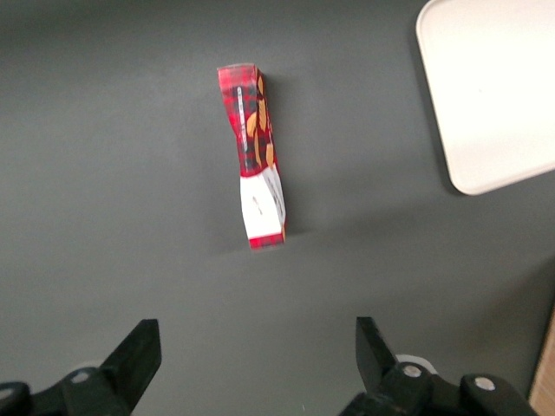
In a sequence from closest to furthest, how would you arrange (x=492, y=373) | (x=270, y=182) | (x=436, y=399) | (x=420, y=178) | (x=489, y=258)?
(x=436, y=399) < (x=270, y=182) < (x=420, y=178) < (x=489, y=258) < (x=492, y=373)

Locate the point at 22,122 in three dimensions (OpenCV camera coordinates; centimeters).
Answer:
(-35.5, -12.5, 46.3)

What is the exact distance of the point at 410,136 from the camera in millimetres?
468

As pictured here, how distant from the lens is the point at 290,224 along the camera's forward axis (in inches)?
19.72

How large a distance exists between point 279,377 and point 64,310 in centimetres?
37.0

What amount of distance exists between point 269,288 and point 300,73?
318mm

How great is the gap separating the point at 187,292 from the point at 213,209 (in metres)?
0.144

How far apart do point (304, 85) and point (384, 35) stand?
0.393 ft

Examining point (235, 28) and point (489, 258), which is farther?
point (489, 258)

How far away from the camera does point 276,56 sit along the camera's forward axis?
0.441m

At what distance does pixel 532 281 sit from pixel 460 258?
12.5 centimetres

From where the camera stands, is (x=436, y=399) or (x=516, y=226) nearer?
(x=436, y=399)

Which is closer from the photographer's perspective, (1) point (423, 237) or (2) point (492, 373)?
(1) point (423, 237)

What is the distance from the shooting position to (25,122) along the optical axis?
46.3 cm

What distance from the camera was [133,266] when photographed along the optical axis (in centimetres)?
51.9

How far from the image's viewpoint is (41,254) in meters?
0.513

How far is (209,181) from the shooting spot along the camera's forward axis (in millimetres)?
485

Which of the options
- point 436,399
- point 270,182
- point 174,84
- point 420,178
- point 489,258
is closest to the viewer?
point 436,399

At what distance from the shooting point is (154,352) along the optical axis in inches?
5.65

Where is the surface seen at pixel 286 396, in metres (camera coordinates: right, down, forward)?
(0.012, 0.321, 0.583)

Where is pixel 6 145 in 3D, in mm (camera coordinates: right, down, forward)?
(-385, -95, 471)

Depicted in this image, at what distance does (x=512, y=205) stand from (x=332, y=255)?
274mm

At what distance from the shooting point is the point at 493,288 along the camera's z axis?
1.736ft
